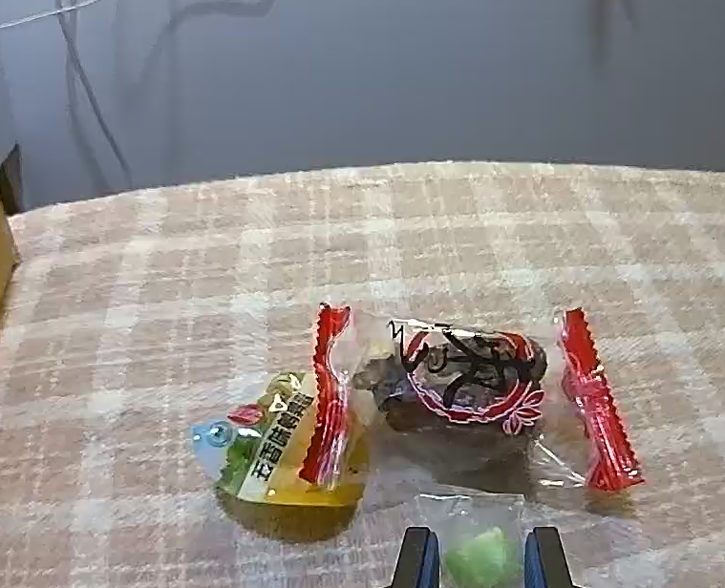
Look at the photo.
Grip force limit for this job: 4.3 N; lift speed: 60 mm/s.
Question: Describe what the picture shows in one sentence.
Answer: Several small packaged snacks lie on a surface covered in beige and white plaid fabric, with gripper fingers at the bottom edge and a grey-blue background behind.

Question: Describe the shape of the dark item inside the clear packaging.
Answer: It is a lumpy, elongated shape, roughly like a short log.

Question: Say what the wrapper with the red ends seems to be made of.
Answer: It seems to be made of thin, clear plastic.

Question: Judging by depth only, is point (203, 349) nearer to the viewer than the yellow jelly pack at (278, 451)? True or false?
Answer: False

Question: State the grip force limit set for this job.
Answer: The grip force limit is 4.3 N.

